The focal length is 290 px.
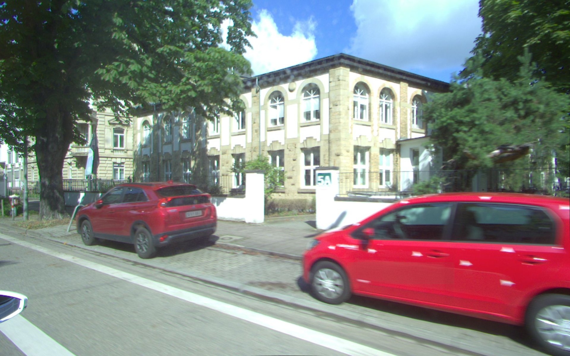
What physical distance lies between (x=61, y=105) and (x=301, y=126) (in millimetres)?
11129

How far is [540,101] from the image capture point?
35.5 feet

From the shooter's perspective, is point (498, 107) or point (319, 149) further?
point (319, 149)

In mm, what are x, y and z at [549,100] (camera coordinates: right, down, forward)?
(9729, -2952, 10716)

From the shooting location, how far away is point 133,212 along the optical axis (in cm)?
665

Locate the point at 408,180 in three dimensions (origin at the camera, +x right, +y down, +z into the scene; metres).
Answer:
(7.21, -0.17, 17.06)

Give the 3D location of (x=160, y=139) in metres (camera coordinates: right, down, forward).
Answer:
(-10.53, -3.59, 24.62)

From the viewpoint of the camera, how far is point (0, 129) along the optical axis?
65.9 ft

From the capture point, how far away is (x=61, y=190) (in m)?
11.5

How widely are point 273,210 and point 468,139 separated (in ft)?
27.8

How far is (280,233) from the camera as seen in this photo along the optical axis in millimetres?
8889

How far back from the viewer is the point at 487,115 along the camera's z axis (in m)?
10.2

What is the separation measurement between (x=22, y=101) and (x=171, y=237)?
1074 centimetres

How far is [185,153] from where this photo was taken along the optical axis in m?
22.6

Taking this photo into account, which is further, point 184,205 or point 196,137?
point 196,137

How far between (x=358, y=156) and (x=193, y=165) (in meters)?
12.5

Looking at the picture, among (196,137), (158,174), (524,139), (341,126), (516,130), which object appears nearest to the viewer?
(524,139)

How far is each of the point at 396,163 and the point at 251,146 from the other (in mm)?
9066

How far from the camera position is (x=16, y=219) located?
1290 cm

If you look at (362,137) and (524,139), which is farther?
(362,137)

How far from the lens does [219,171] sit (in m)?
20.9

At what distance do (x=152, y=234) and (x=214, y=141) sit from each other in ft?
50.8

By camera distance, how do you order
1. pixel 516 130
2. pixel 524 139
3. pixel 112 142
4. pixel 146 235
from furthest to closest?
pixel 112 142 → pixel 516 130 → pixel 524 139 → pixel 146 235
